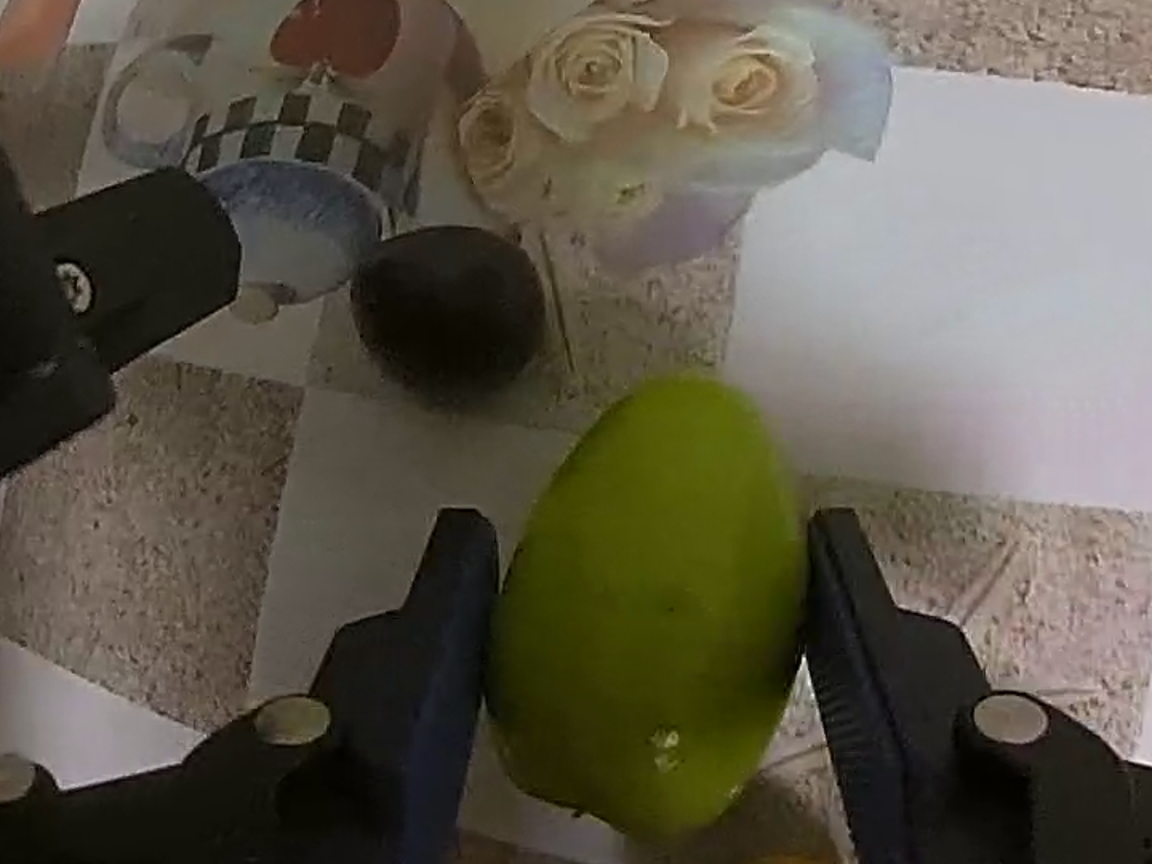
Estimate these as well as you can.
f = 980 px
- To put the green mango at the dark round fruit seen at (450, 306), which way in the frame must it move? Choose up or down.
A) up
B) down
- A
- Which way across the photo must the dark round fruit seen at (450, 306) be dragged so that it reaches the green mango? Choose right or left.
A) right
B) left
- A
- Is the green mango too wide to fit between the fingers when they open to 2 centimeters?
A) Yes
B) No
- A
